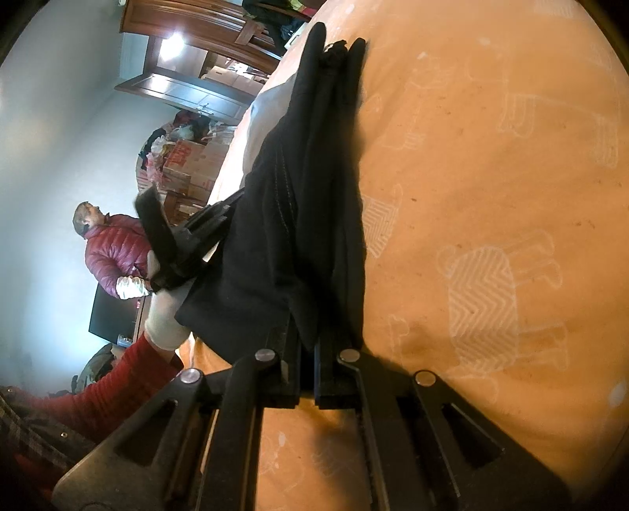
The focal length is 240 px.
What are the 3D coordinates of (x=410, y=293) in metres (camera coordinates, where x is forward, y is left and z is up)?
(0.090, -0.039, -0.015)

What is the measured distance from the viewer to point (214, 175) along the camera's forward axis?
1.757m

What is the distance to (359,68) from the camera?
0.149 metres

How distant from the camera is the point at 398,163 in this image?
107mm

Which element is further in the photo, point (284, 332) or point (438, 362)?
point (284, 332)

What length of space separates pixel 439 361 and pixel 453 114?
102mm

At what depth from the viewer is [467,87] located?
7.3 cm

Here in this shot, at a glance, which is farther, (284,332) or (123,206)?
(123,206)

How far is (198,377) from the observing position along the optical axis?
0.216ft

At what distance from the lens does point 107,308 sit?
1342 millimetres

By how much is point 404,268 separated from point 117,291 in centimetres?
149.1

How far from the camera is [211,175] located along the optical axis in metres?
1.745

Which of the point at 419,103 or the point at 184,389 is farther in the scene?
the point at 419,103

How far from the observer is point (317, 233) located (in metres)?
0.120

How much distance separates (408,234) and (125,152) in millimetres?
2710

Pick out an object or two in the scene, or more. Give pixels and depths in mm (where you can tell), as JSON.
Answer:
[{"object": "bedspread", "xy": [491, 177], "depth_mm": 66}, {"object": "red jacket", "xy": [114, 260]}]

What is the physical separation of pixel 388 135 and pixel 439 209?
5.7 centimetres

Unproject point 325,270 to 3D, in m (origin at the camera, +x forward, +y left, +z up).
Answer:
(0.118, -0.006, -0.007)
